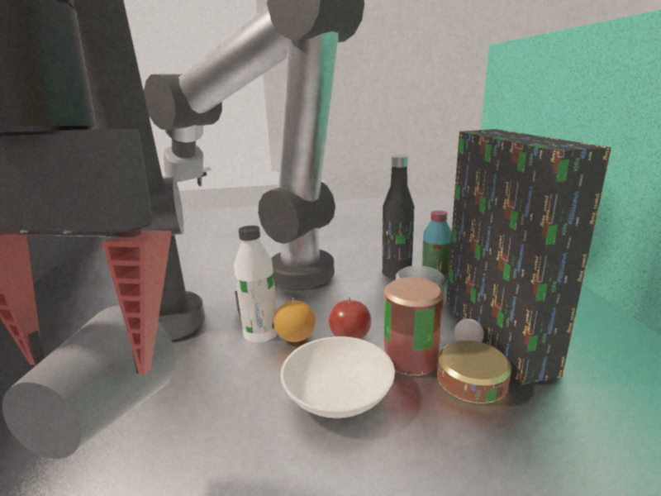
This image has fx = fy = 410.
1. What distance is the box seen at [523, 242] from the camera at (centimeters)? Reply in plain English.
The camera is 47.1 centimeters from the box seen at [523, 242].
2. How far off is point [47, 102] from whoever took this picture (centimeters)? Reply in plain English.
That's 23.7 centimeters.
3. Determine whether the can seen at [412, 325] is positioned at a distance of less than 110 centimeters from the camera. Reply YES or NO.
YES
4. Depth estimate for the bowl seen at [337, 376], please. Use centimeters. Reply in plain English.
It's 52.7 centimeters away.
